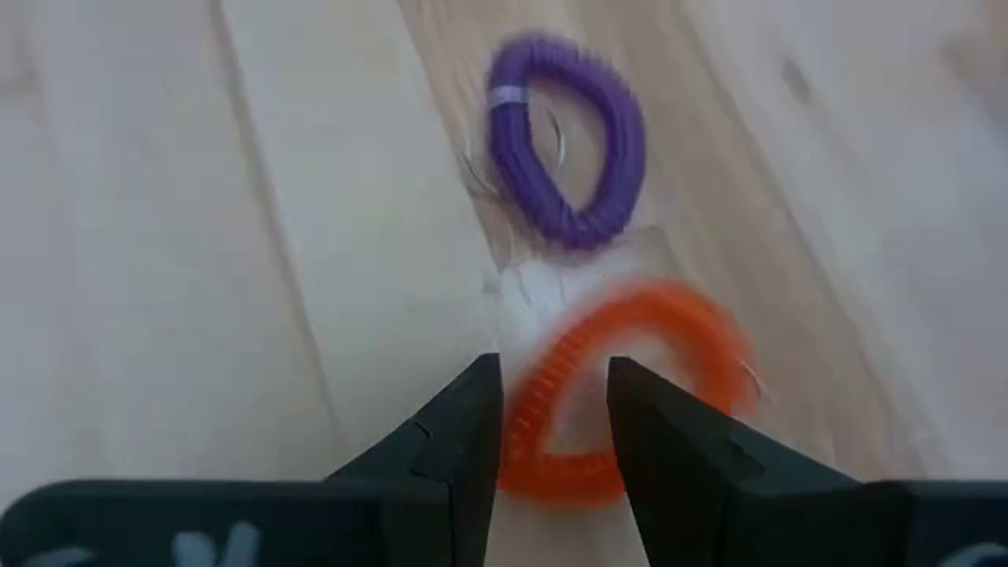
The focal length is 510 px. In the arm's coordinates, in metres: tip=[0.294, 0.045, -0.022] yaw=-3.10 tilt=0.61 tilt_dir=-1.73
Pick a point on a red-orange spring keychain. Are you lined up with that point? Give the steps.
Red-orange spring keychain: pixel (541, 399)
Spot straight below the gripper: (555, 373)
Gap right in the image ≈ -0.004 m
Gap up in the image ≈ -0.006 m
Image right, in the arm's axes = (cos(yaw), sin(yaw)) = (cos(-3.10), sin(-3.10)) = (-0.999, -0.042)
Image up, in the arm's axes = (-sin(yaw), cos(yaw)) = (0.042, -0.999)
Move = gap right · image right + gap up · image up = -0.004 · (-0.999, -0.042) + (-0.006) · (0.042, -0.999) = (0.004, 0.006) m
New position = tip + move = (0.294, 0.045) + (0.004, 0.006) = (0.298, 0.051) m
Distance to move = √(0.004² + 0.006²) = 0.007 m
Lined up (within 0.02 m)? 0.007 < 0.02, so yes
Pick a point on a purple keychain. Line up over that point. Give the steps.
Purple keychain: pixel (569, 142)
Spot straight below the gripper: (555, 373)
Gap right in the image ≈ 0.005 m
Gap up in the image ≈ 0.057 m
Image right, in the arm's axes = (cos(yaw), sin(yaw)) = (cos(-3.10), sin(-3.10)) = (-0.999, -0.042)
Image up, in the arm's axes = (-sin(yaw), cos(yaw)) = (0.042, -0.999)
Move = gap right · image right + gap up · image up = 0.005 · (-0.999, -0.042) + 0.057 · (0.042, -0.999) = (-0.003, -0.057) m
New position = tip + move = (0.294, 0.045) + (-0.003, -0.057) = (0.291, -0.012) m
Distance to move = √((-0.003)² + (-0.057)²) = 0.057 m
Lined up before moving (within 0.02 m)? 0.057 ≥ 0.02, so no
